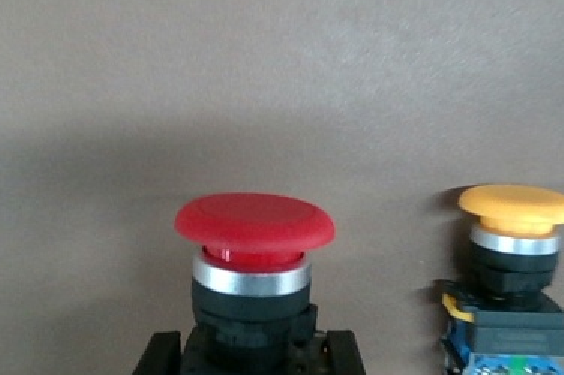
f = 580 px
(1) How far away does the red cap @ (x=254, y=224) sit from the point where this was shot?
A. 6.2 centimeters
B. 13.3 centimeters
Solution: B
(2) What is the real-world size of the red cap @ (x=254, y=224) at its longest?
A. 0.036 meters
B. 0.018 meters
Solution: A
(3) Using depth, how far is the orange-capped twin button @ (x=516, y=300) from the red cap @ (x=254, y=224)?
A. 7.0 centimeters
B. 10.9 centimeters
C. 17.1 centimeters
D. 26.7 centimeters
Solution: B
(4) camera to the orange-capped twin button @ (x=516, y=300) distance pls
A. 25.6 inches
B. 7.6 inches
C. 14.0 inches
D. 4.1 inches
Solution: B
